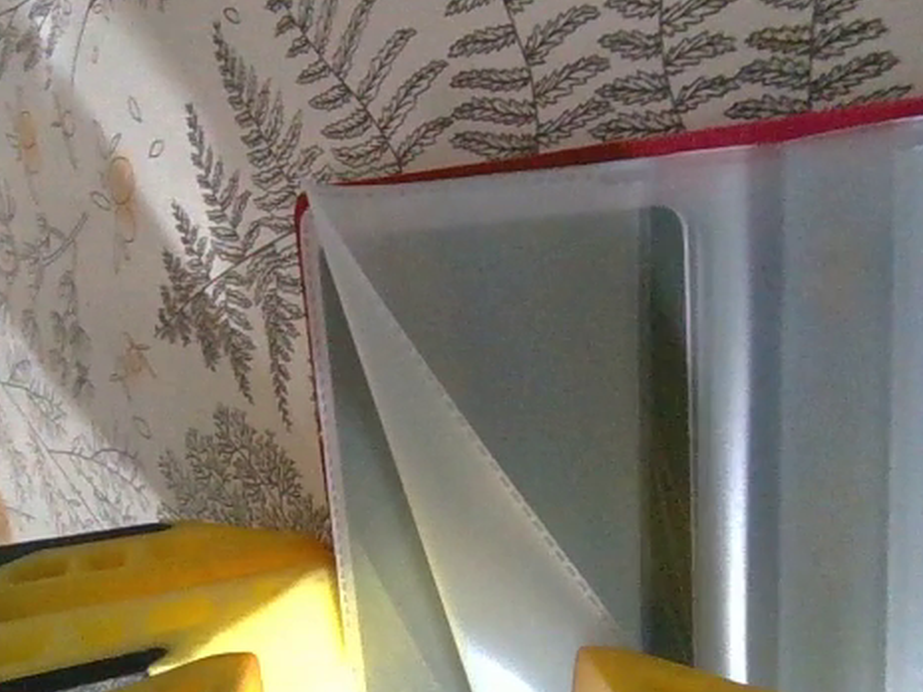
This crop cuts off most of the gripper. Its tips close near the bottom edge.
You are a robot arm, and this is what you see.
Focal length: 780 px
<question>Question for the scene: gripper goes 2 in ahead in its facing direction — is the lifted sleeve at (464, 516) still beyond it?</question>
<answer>no</answer>
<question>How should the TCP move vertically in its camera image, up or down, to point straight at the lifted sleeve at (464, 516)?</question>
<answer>up</answer>
